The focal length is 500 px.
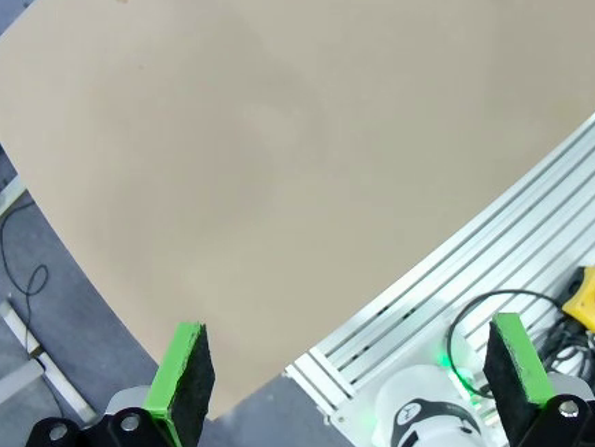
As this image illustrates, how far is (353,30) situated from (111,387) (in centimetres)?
144.9

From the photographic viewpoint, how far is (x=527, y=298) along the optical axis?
2.323 ft

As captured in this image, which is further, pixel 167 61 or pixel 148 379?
pixel 148 379

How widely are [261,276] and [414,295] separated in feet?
0.843

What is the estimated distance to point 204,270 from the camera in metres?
0.596

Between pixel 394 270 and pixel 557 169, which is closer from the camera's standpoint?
pixel 394 270

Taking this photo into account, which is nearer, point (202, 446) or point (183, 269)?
point (183, 269)

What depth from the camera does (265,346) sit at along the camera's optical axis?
1.968 ft

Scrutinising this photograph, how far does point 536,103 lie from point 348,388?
0.497 metres

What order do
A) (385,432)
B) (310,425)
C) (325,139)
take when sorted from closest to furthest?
1. (325,139)
2. (385,432)
3. (310,425)

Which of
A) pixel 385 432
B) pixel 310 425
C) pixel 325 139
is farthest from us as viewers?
pixel 310 425

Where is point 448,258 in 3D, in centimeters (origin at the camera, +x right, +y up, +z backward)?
(22.3, -5.3, -71.3)

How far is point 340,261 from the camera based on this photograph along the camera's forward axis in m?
0.584

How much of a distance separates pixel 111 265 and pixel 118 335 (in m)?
1.046

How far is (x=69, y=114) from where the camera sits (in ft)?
1.936

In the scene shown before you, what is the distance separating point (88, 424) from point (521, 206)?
1534 mm

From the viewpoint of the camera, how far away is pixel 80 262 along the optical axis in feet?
1.989

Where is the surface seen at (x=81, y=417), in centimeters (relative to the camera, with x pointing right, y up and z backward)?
(-76.3, -67.8, -154.4)

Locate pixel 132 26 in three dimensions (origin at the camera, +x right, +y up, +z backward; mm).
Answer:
(-214, 244, -574)

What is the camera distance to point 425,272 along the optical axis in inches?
28.26

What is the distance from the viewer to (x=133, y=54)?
578mm

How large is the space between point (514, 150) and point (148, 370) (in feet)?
4.490

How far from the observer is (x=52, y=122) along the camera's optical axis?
23.33 inches
